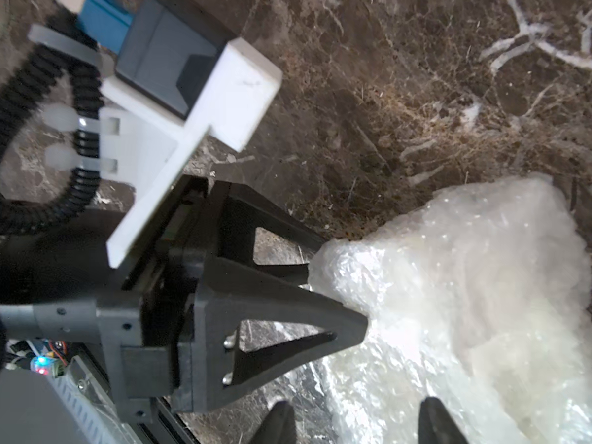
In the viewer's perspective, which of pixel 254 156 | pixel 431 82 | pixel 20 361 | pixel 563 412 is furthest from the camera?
pixel 20 361

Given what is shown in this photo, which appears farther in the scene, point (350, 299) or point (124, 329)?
point (350, 299)

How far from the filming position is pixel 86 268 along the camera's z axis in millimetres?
150

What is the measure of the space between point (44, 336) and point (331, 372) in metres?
0.123

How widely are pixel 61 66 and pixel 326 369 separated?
15.5 cm

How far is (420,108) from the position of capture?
19.5 cm

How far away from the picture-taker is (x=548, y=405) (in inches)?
4.29

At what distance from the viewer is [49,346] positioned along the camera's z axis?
422 mm

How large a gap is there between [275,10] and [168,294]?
0.668 ft

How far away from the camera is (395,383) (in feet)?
0.479

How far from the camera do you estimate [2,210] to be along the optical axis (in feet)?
0.453

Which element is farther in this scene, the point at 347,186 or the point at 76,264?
the point at 347,186

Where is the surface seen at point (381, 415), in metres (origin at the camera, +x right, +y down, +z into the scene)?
(0.041, 0.085, 0.149)

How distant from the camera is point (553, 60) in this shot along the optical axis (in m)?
0.155

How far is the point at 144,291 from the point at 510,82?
20.0cm

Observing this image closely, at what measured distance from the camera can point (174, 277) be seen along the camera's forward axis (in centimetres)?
14.5

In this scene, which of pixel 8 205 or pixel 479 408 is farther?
pixel 8 205

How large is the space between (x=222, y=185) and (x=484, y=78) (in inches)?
6.21

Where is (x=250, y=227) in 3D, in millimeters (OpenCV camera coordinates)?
(-23, 3, 195)

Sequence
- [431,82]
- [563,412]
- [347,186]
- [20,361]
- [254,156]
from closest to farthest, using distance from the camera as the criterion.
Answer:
[563,412] → [431,82] → [347,186] → [254,156] → [20,361]

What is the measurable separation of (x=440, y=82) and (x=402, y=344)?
0.469 feet

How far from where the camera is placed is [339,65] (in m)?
0.224

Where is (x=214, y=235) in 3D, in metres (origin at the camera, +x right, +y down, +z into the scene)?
(-0.034, 0.006, 0.155)
